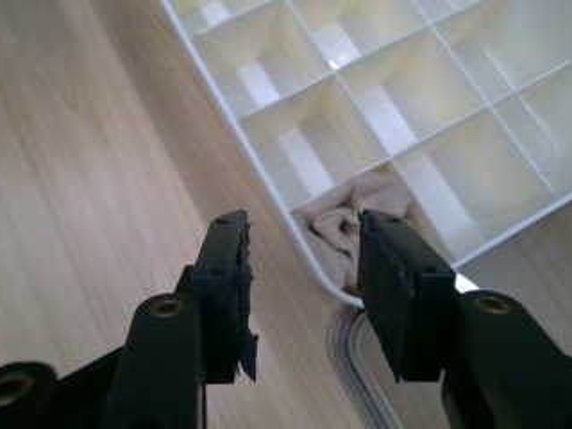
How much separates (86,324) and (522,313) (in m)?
0.236

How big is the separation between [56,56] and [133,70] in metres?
0.057

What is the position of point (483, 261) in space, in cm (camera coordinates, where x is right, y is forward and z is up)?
(12.2, 24.5, -2.9)

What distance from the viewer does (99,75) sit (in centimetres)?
26.5

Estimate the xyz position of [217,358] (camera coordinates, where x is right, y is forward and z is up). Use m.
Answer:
(-0.014, 0.075, -0.028)

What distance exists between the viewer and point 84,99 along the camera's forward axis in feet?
0.857

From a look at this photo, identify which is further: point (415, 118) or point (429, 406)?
point (415, 118)

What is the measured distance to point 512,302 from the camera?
68 millimetres

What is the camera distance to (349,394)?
22.7cm

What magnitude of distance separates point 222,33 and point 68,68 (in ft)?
0.400

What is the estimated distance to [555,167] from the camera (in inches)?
9.91

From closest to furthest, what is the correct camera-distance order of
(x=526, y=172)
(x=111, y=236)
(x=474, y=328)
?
(x=474, y=328), (x=526, y=172), (x=111, y=236)

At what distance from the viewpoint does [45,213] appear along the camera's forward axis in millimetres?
244

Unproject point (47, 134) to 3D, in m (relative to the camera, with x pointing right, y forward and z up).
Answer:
(-0.162, 0.255, 0.054)

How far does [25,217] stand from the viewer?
9.57 inches

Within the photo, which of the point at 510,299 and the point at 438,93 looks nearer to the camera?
the point at 510,299

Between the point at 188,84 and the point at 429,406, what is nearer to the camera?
the point at 429,406

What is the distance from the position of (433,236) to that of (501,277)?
0.073m

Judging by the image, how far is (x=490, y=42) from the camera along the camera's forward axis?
27.1 cm

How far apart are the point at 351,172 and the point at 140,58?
16.8 centimetres

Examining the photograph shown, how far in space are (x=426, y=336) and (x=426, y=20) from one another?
211 millimetres

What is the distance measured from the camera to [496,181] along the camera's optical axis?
238 millimetres

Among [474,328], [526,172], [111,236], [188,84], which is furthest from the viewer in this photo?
[188,84]
